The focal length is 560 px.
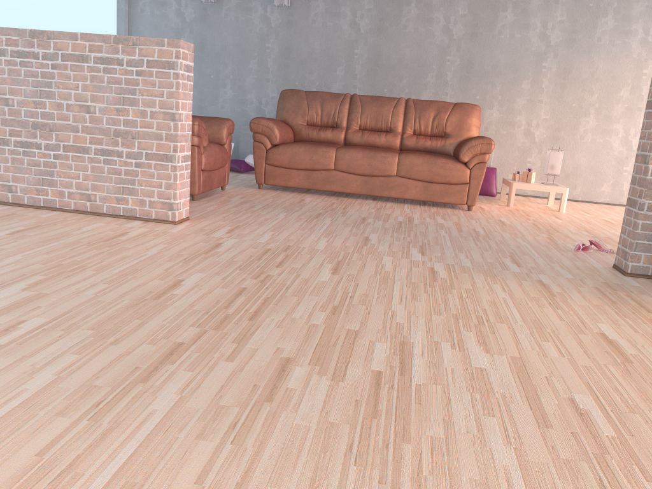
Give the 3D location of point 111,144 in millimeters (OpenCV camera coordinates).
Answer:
(-1271, -591, 3350)

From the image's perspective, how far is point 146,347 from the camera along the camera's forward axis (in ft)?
5.43

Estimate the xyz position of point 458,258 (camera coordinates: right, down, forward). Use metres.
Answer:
(0.73, 0.08, 3.13)

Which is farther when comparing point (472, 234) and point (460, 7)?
point (460, 7)

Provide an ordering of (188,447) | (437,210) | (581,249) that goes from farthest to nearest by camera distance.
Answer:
1. (437,210)
2. (581,249)
3. (188,447)

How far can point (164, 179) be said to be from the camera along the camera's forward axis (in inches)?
132

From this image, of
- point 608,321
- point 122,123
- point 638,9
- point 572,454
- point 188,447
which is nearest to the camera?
point 188,447

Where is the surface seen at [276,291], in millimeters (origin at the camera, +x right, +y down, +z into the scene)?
(-201, 191, 2272)

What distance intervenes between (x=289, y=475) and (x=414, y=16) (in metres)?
6.14

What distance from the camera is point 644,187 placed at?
2951 millimetres

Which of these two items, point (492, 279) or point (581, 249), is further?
point (581, 249)

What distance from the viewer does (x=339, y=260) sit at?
2.86 meters

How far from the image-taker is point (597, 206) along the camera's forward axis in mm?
6192

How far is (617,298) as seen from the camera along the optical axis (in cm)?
261

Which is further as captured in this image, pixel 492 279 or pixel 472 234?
pixel 472 234

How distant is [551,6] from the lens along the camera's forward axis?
20.1 ft

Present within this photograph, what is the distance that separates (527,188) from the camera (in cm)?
547

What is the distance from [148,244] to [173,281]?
643 mm

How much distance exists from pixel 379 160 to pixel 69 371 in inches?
152

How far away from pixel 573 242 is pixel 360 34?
3.77 meters

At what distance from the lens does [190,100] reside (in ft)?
11.1

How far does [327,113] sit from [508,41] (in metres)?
2.28

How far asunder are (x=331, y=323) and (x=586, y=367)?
84 cm
